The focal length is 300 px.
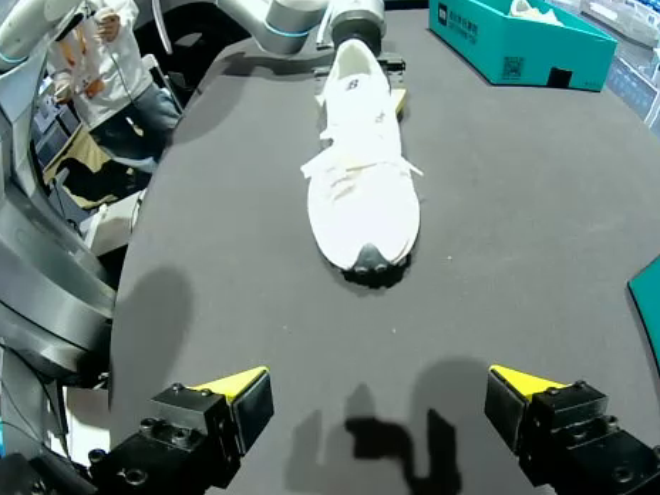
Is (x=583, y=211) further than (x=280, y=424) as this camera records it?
Yes

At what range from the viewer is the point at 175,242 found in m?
0.36

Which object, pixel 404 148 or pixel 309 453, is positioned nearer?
pixel 309 453

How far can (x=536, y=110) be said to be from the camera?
370 millimetres

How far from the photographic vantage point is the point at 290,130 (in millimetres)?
434

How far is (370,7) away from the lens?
346mm

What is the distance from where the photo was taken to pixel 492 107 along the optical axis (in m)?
0.39

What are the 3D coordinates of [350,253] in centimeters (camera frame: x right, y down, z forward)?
(1.7, 0.5, 24.7)

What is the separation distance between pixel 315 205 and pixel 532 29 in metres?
0.47

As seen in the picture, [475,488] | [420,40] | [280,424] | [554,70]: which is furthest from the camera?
[420,40]

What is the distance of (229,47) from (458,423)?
1142 mm

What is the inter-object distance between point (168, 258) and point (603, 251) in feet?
1.71

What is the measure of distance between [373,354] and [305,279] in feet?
0.32

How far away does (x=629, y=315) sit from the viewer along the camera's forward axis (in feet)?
0.61

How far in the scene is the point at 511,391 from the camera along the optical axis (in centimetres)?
7.8

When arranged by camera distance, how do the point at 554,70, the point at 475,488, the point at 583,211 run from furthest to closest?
the point at 554,70, the point at 583,211, the point at 475,488

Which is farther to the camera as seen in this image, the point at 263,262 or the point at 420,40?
the point at 420,40

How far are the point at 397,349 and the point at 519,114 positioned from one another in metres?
0.40

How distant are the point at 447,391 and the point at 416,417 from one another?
0.107ft

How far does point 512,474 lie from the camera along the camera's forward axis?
0.502 feet

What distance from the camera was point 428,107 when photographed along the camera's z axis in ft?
1.33

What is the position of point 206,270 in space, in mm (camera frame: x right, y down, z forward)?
(-141, 25, 324)

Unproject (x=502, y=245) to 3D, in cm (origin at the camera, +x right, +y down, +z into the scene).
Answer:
(17.0, -0.4, 26.3)
